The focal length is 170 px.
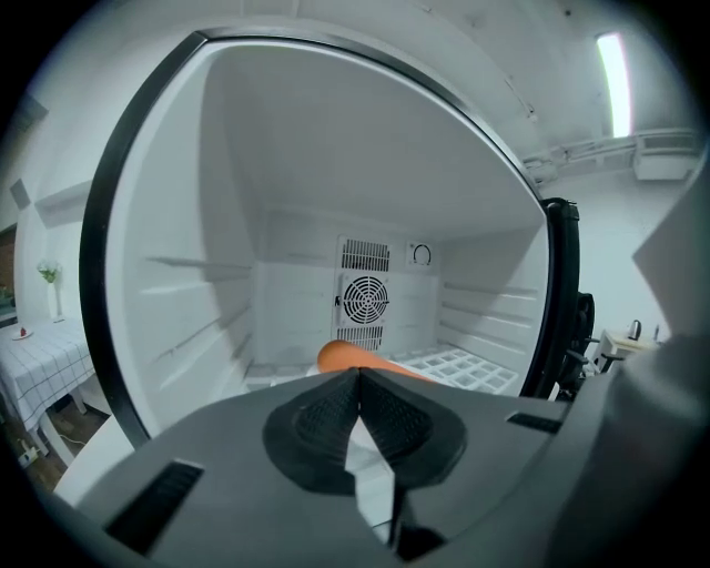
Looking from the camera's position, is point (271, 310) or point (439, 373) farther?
point (271, 310)

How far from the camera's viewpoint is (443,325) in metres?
0.325

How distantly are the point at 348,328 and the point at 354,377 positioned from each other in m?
0.184

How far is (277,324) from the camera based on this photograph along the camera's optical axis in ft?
0.779

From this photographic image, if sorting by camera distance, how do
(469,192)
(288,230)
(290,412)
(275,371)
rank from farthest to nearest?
(288,230)
(275,371)
(469,192)
(290,412)

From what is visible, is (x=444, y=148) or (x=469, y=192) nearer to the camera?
(x=444, y=148)

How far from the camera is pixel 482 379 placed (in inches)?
6.94

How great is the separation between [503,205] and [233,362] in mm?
344

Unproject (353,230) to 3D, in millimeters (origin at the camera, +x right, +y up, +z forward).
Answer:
(-5, 93, 268)

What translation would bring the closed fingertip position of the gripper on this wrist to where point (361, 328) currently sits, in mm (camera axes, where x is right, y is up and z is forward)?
(1, -21, 177)

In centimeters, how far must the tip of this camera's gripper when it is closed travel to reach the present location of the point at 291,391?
5.5

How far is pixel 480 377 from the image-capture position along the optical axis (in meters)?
0.182

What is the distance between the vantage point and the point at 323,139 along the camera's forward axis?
97 millimetres

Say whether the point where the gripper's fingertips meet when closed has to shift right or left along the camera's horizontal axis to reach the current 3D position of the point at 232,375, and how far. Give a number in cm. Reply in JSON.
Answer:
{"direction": "left", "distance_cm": 12.2}

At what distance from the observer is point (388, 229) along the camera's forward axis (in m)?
0.288

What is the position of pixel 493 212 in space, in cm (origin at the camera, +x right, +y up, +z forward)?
(18.2, 9.8, 17.6)

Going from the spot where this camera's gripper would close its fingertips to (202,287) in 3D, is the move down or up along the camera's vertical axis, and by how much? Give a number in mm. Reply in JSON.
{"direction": "up", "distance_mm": 52}

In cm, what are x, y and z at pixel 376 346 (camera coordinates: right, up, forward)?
(3.9, -11.4, 30.4)

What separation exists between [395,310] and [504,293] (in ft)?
0.620

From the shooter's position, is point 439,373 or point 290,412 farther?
point 439,373

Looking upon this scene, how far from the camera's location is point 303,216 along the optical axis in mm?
235

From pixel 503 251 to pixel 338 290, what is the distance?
0.901ft

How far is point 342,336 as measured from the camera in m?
0.276

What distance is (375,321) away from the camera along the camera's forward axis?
0.967 feet

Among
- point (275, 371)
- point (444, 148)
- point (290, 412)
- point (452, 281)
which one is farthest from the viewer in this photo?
point (452, 281)

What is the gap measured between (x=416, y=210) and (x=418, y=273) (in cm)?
14.6

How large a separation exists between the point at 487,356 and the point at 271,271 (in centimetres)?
37.2
